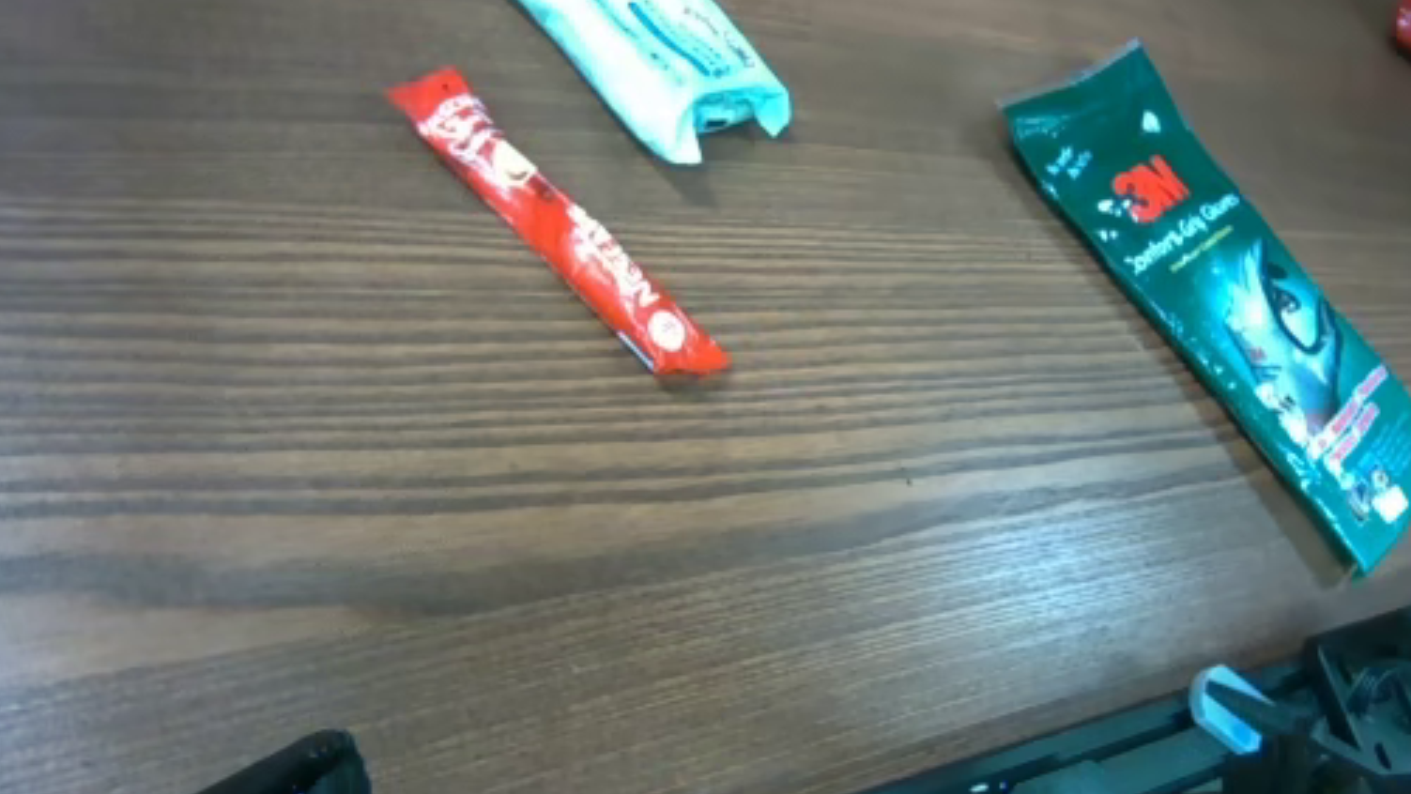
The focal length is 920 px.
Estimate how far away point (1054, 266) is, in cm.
45.1
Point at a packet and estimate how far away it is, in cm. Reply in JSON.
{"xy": [1195, 257], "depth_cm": 47.2}
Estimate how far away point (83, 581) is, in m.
0.246
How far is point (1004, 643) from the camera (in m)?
0.353
